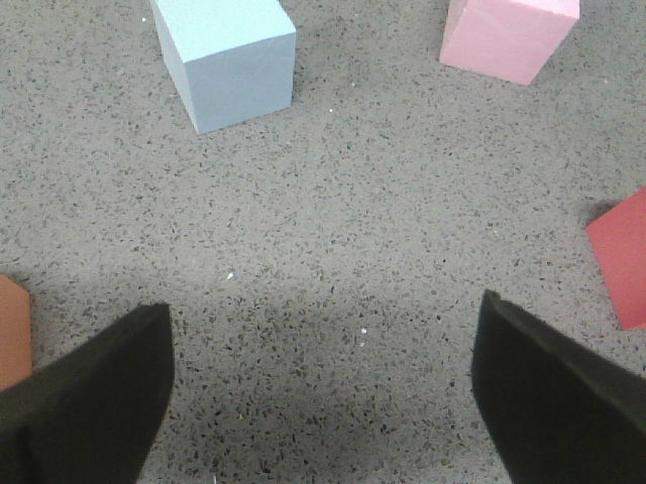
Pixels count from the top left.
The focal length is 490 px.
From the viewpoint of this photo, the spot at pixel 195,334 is 243mm away.
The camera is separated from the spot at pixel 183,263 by 257mm.
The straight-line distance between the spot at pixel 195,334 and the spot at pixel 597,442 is 201mm.
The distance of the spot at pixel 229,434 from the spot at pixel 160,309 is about 145mm.
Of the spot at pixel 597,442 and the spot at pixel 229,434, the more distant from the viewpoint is the spot at pixel 229,434.
